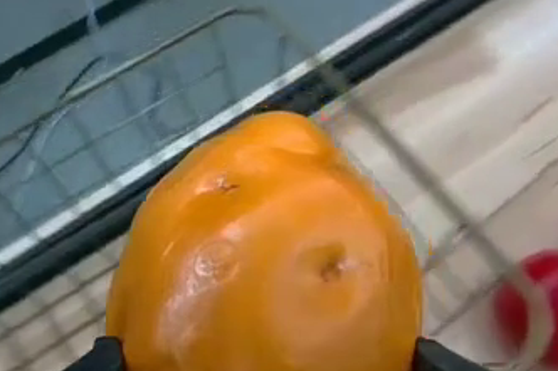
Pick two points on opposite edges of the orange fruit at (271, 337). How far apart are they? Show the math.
Actual span ≈ 5.5 cm
Edge pixels: (111, 337), (419, 337)
Span in pixels = 419 - 111 = 308 px
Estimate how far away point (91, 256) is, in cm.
37.0
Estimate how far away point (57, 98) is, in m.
1.468
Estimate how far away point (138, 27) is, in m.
1.546
